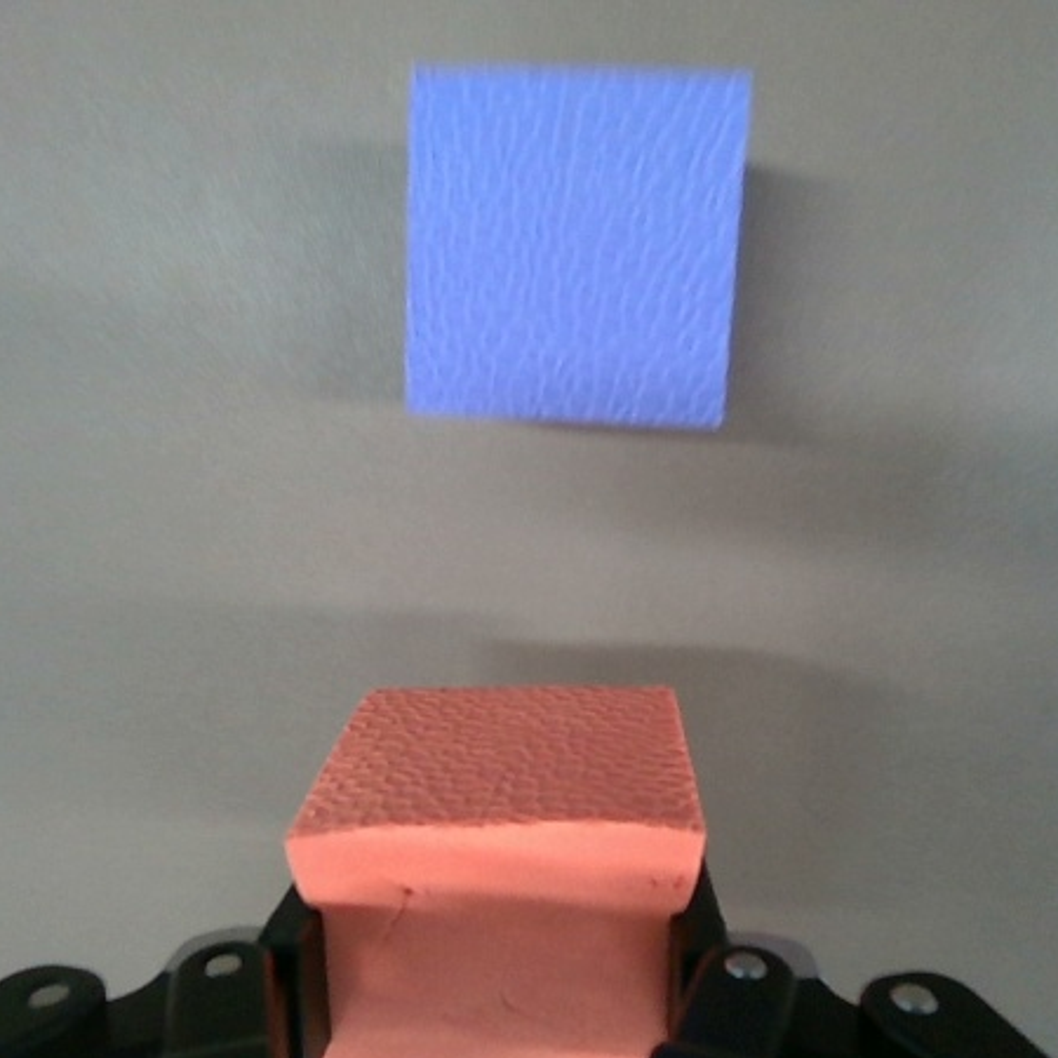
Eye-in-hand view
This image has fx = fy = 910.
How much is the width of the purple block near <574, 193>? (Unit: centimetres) 5.8 cm
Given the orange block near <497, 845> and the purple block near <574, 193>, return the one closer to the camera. the orange block
